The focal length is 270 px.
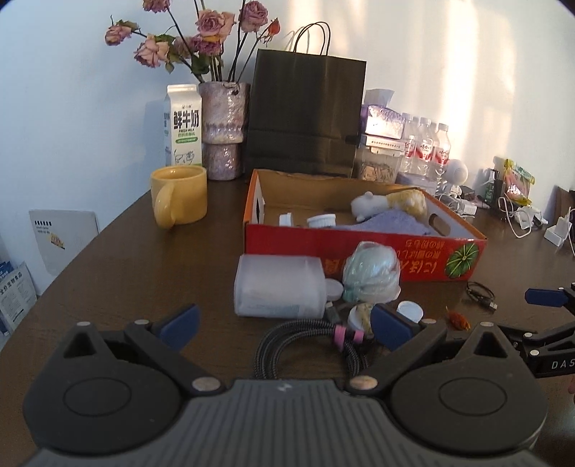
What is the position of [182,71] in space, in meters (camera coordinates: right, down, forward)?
(-0.278, -0.457, 0.586)

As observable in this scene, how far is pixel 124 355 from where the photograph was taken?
0.078m

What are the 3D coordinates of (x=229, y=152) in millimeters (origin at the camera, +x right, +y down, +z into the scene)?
(-133, -207, 606)

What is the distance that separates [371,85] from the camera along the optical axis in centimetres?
61.9

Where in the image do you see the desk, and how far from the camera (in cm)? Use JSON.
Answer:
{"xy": [143, 273], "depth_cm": 29.1}

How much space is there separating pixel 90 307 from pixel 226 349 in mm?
161

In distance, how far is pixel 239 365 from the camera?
20.1 centimetres

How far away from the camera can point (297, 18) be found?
1.725 ft

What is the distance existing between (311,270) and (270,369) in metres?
0.101

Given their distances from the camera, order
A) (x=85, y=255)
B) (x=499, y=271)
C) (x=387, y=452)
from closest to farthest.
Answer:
(x=387, y=452), (x=85, y=255), (x=499, y=271)

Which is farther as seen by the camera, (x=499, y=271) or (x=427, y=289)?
(x=499, y=271)

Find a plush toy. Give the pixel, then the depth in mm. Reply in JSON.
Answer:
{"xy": [389, 204], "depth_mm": 441}

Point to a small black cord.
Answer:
[481, 294]

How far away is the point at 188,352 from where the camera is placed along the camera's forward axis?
0.672 ft

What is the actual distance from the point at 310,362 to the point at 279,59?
0.591 meters

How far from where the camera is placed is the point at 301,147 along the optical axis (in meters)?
0.597

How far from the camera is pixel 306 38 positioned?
556 mm

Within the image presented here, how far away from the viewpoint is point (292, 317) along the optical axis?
0.241 meters

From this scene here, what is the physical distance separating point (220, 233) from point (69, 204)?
0.792m

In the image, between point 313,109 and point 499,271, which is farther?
point 313,109
